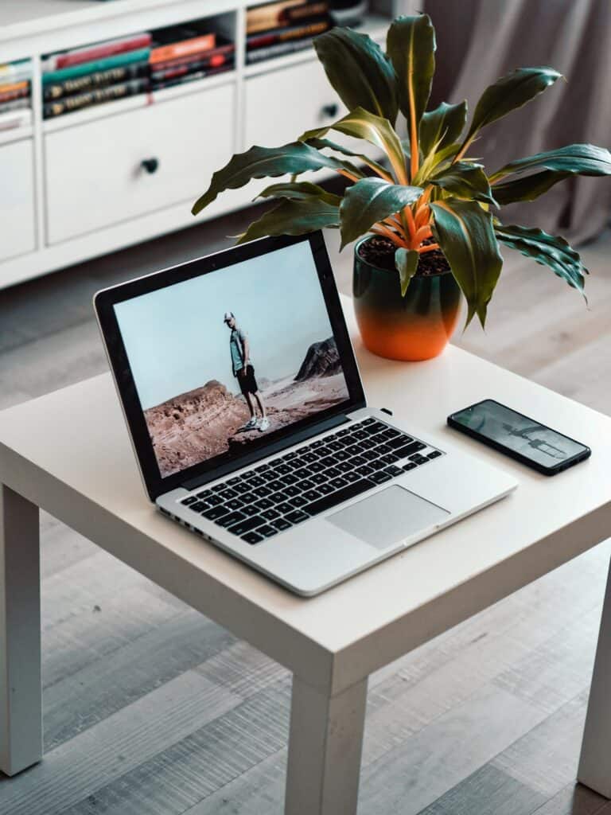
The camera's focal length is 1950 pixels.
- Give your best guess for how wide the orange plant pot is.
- That'd be about 0.4 feet.
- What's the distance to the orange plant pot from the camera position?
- The camera is 6.8 feet from the orange plant pot.
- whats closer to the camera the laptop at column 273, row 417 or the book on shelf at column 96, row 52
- Should be the laptop.
